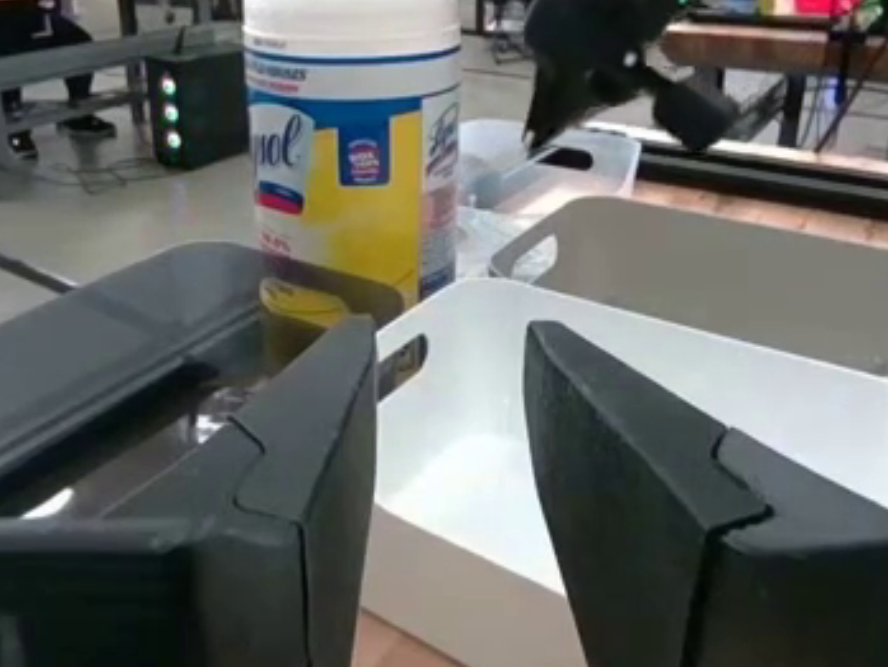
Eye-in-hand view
Does a 3 inches forward stroke of the gripper leave the fingertips short of the white tray at pixel column 464, row 584? (yes/no)
yes

which way from the white tray at pixel column 464, row 584 is the gripper in the image, left or right?
left

